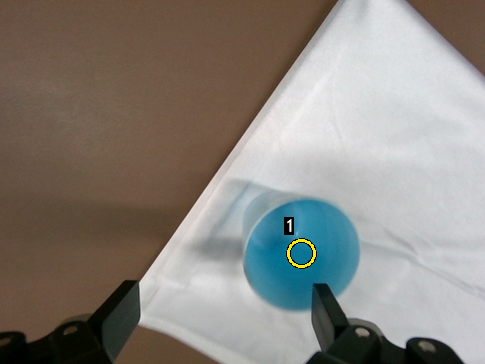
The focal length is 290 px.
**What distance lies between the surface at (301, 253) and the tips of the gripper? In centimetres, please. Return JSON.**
{"value_cm": 10.8}

